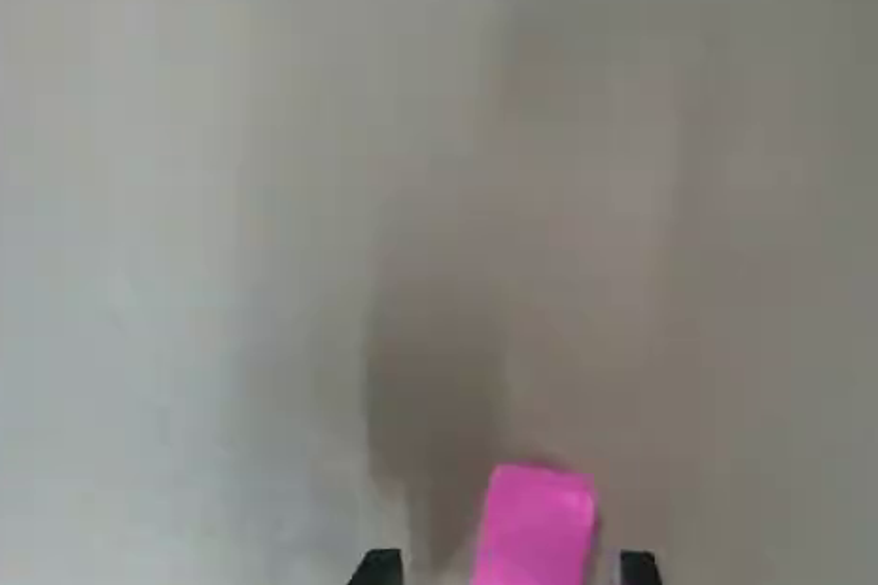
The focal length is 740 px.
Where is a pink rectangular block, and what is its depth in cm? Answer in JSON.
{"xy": [538, 521], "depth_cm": 15.8}
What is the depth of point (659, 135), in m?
0.152
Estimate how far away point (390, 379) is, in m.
0.162
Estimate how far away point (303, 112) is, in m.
0.153
